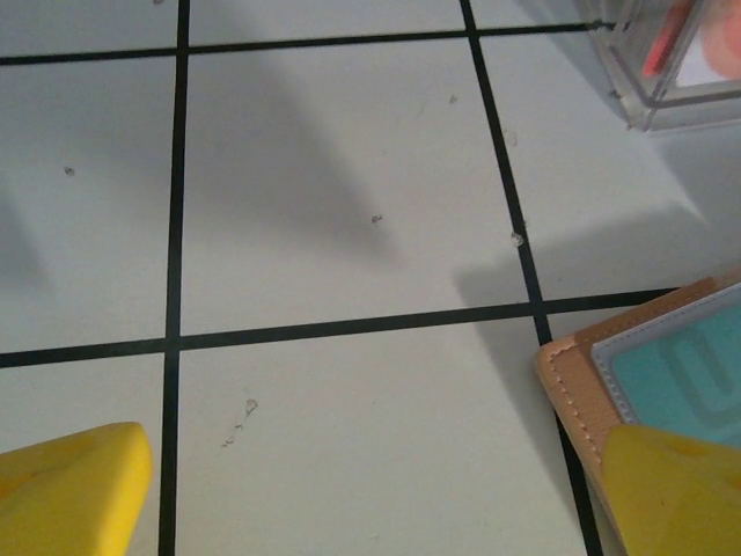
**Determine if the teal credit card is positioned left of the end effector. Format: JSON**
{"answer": false}

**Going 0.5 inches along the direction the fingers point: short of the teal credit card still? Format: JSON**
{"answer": true}

